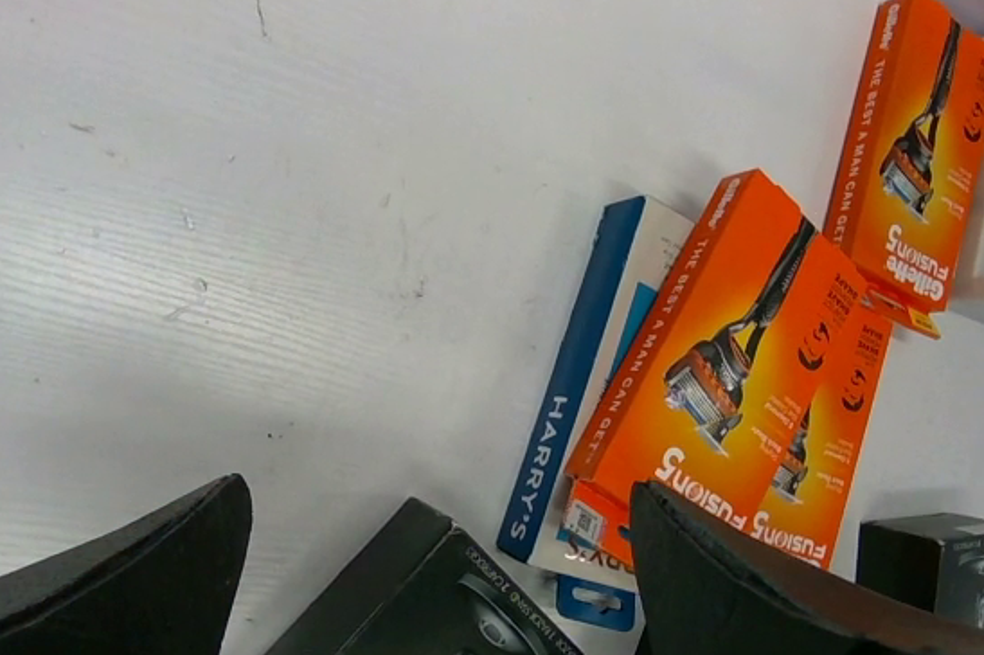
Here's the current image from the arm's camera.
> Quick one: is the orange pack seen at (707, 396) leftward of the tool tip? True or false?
False.
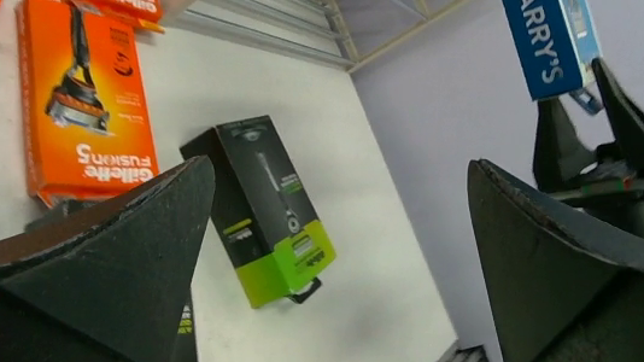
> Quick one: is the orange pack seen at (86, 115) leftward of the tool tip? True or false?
True.
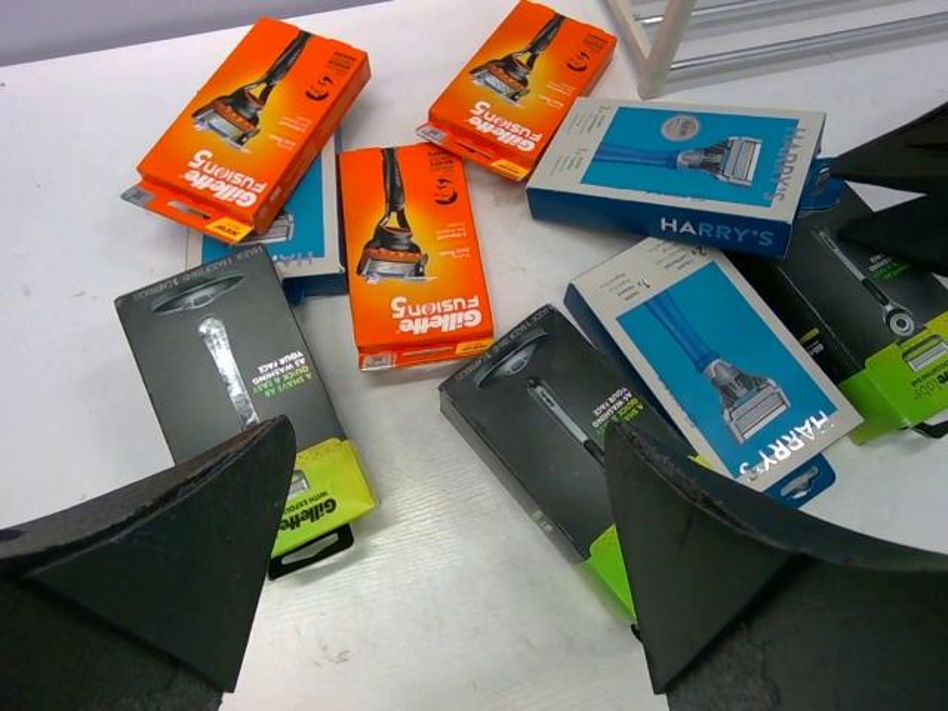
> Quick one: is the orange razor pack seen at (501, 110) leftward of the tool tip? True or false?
False.
